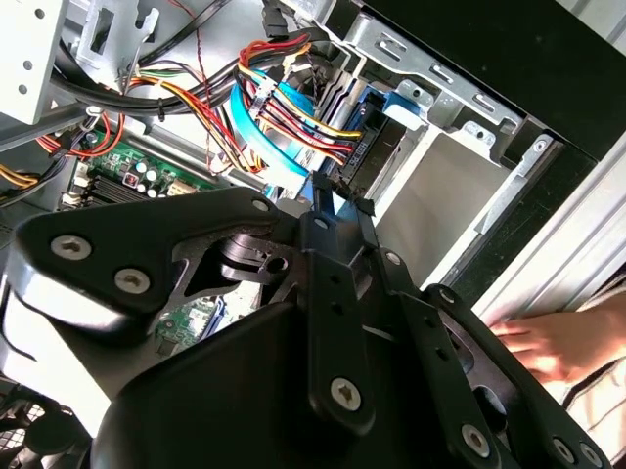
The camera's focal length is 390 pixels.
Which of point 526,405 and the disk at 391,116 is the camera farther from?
the disk at 391,116
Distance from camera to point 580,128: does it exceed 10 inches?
nope
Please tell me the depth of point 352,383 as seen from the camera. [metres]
0.068 metres
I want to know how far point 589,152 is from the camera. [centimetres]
16.3 centimetres
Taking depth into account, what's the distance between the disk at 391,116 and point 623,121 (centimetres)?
9.5 centimetres
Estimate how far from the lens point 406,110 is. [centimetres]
16.2 centimetres
